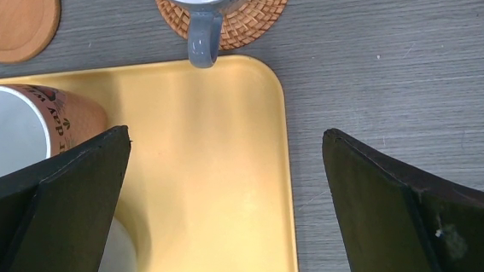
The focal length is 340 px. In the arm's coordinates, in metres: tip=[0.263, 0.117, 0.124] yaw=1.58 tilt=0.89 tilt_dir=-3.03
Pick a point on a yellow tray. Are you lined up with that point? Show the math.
Yellow tray: pixel (217, 229)
Going straight down, the gripper lands at: (245, 118)
Gap right in the image: about -0.023 m
Gap up in the image: about -0.088 m
Image right, in the arm's axes = (cos(yaw), sin(yaw)) = (cos(1.58), sin(1.58)) = (-0.009, 1.000)
Image up, in the arm's axes = (-sin(yaw), cos(yaw)) = (-1.000, -0.009)
Move = gap right * image right + gap up * image up = -0.023 * (-0.009, 1.000) + (-0.088) * (-1.000, -0.009) = (0.088, -0.022) m
Goal = tip + move = (0.263, 0.117) + (0.088, -0.022) = (0.351, 0.095) m
Distance to move = sqrt(0.088^2 + (-0.022)^2) = 0.091 m
Lined up (within 0.02 m)? 0.091 >= 0.02, so no
